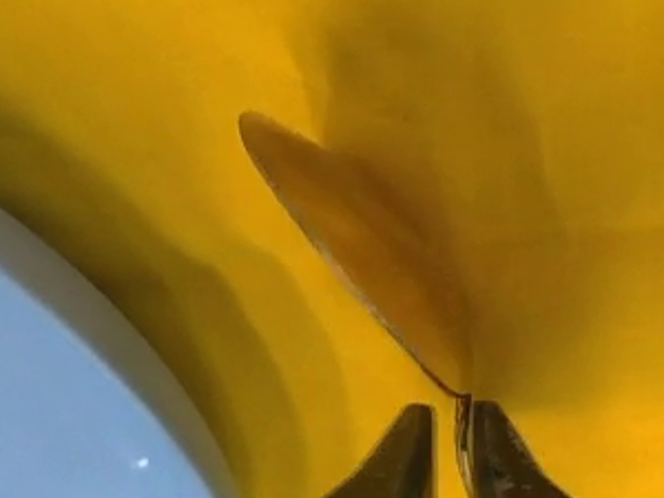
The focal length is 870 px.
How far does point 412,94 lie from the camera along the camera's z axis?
0.129 metres

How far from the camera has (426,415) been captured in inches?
5.45

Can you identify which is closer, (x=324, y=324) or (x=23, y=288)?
(x=23, y=288)

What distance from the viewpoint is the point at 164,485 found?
188 mm

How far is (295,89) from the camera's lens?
134 mm

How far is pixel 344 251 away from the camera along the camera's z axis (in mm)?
130

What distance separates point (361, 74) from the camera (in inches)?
5.10

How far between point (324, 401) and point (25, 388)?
6.4cm

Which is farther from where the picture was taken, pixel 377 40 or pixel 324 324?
pixel 324 324

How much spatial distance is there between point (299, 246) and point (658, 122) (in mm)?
63

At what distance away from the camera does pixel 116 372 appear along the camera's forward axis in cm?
14.1

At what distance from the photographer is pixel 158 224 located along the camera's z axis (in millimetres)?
157

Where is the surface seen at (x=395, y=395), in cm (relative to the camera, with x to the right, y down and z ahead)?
(1.2, 2.8, 16.3)

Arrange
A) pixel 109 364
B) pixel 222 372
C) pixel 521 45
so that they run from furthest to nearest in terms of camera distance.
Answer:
1. pixel 222 372
2. pixel 109 364
3. pixel 521 45

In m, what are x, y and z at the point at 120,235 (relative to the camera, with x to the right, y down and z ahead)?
(-0.037, -0.002, 0.161)

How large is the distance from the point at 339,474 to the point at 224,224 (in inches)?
2.39

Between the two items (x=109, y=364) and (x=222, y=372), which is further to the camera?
(x=222, y=372)

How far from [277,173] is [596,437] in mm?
76

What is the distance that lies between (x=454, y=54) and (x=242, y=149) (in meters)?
0.039

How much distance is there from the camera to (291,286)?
15.6 cm

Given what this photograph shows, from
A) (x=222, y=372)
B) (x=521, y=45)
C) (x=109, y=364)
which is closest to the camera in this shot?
(x=521, y=45)

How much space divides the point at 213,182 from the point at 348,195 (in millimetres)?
26

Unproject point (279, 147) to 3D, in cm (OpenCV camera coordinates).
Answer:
(-0.7, -1.5, 13.2)
